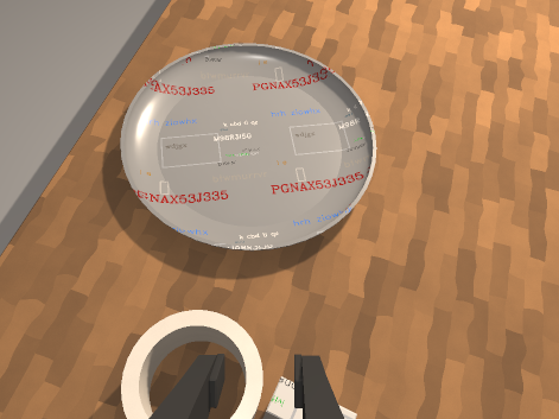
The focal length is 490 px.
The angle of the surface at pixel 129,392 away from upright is 90 deg.
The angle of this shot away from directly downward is 29 deg.
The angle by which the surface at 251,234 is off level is 22 deg.
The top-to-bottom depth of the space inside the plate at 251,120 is 0.019 m.
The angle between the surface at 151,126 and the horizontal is 22 deg.
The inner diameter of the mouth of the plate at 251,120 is 0.251 m.
